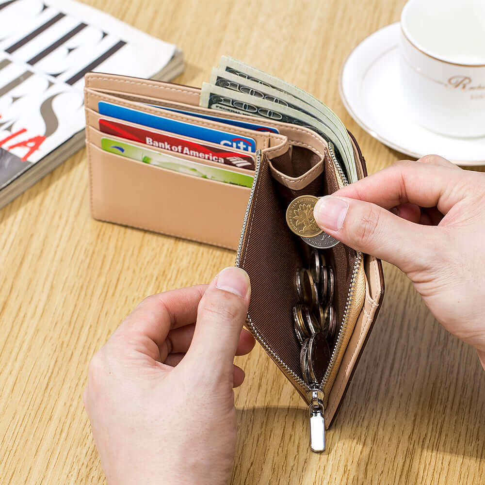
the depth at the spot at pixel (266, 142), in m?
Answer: 0.417 meters
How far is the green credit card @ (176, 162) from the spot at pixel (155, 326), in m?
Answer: 0.097 meters
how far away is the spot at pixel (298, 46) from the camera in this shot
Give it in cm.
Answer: 58.4 centimeters
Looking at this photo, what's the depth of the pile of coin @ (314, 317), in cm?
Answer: 41.9 centimeters
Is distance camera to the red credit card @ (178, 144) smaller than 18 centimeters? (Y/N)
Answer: N
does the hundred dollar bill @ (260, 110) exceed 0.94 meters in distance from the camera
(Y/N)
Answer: N
